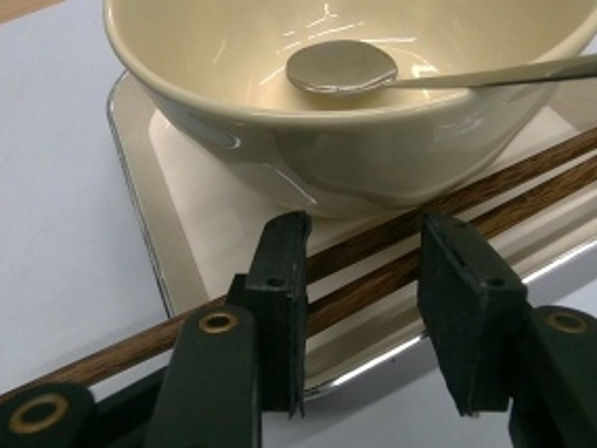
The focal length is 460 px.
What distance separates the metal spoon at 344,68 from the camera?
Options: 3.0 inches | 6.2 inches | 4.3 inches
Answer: 6.2 inches
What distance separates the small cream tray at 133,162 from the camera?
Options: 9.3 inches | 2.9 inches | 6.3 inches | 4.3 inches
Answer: 6.3 inches
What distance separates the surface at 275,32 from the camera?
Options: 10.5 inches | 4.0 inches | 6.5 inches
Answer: 6.5 inches
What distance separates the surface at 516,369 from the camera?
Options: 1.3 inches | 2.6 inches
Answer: 2.6 inches
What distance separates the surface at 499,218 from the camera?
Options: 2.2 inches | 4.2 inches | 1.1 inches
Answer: 4.2 inches
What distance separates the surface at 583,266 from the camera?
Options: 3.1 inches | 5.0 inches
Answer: 5.0 inches
